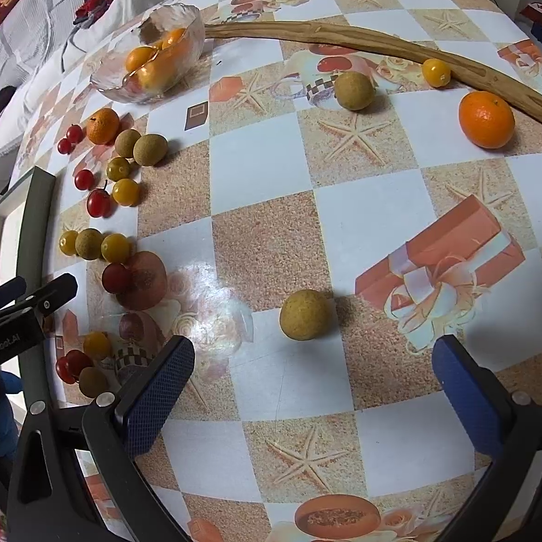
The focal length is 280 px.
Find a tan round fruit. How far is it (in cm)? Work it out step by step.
Pixel: (304, 318)
Endpoints: (279, 315), (330, 315)
Apparent size = 330 - 279 = 51 px
Real size: about 2.4 cm
Distance from the camera = focal length * real size / apparent size = 280 * 2.4 / 51 = 13.2 cm
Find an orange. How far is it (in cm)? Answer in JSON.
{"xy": [486, 116], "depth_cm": 12.8}
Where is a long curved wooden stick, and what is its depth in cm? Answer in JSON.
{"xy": [471, 73], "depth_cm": 15.4}
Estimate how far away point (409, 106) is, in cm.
16.6
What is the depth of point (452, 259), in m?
0.143
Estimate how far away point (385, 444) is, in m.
0.128
